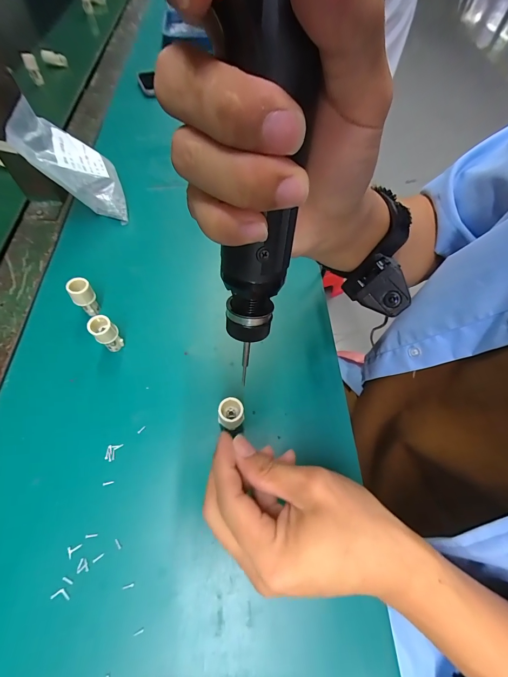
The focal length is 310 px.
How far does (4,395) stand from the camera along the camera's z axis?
0.266 meters

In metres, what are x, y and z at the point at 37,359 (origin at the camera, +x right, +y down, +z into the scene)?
(-0.200, 0.020, 0.285)

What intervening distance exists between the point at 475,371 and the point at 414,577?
0.158 m

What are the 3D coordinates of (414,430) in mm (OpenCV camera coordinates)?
(149, 85, 286)

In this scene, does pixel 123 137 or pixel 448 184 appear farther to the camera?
pixel 123 137

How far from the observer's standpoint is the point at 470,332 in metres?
0.253

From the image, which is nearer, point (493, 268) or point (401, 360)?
point (493, 268)

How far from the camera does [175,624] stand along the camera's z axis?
200 millimetres

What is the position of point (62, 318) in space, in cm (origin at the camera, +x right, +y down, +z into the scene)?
(-19.4, -2.0, 31.2)

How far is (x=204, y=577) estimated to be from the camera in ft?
0.700

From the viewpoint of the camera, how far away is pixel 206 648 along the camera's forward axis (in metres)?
0.197

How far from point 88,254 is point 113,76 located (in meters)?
0.456

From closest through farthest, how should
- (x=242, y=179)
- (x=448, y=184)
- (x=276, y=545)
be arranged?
(x=242, y=179), (x=276, y=545), (x=448, y=184)

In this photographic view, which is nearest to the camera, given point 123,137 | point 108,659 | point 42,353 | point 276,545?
point 276,545

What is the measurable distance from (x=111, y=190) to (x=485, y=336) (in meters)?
0.410

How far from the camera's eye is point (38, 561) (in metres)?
0.212

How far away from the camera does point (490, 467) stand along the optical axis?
0.719 ft

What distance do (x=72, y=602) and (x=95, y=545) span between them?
3.2 centimetres

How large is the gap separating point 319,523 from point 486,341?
19.4 cm

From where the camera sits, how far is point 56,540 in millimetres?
218

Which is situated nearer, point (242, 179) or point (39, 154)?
point (242, 179)

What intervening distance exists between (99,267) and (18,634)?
11.98 inches

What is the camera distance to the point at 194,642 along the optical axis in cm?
19.8
